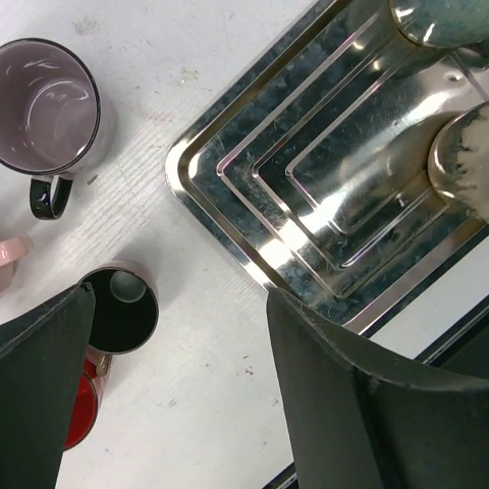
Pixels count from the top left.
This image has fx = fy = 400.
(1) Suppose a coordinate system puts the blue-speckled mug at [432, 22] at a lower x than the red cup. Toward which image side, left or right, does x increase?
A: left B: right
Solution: A
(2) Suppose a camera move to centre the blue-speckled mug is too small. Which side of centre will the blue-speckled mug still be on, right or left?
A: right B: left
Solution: A
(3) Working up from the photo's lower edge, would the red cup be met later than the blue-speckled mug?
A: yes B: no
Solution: B
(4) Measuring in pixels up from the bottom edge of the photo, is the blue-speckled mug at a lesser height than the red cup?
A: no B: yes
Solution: A
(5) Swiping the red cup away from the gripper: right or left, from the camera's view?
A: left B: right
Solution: A
